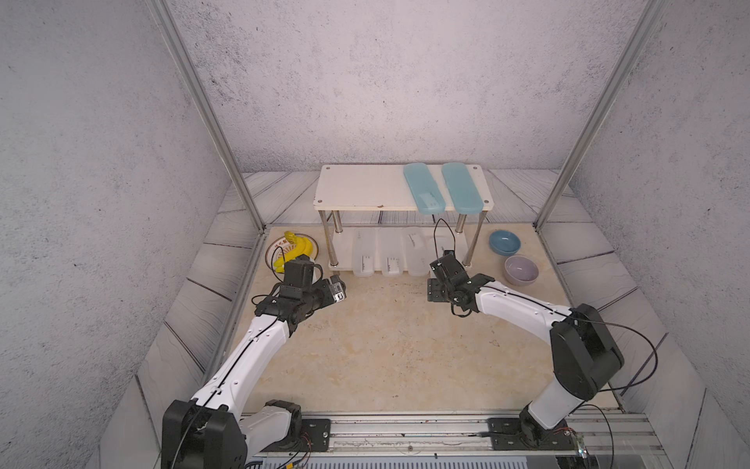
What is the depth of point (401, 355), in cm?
88.8
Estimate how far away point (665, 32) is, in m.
0.710
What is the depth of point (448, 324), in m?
0.951
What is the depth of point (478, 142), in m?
1.002
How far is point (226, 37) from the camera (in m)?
0.769
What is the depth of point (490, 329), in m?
0.939
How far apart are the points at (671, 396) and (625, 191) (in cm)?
52.8
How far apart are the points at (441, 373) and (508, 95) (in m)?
0.846
